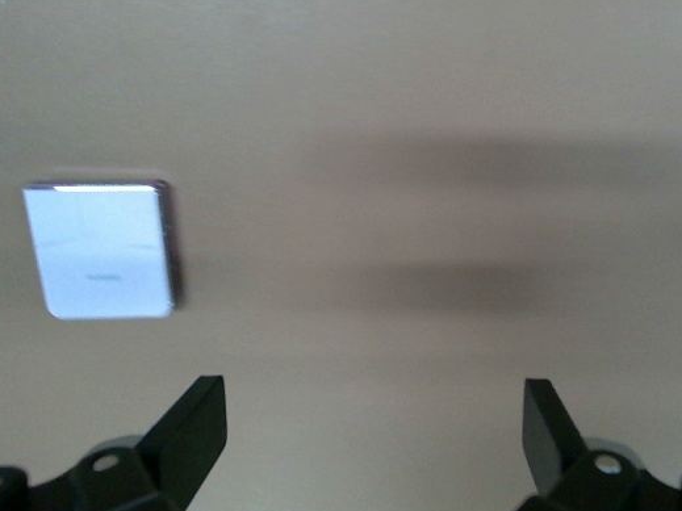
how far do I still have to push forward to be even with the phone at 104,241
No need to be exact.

14 cm

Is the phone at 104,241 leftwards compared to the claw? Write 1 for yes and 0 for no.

1

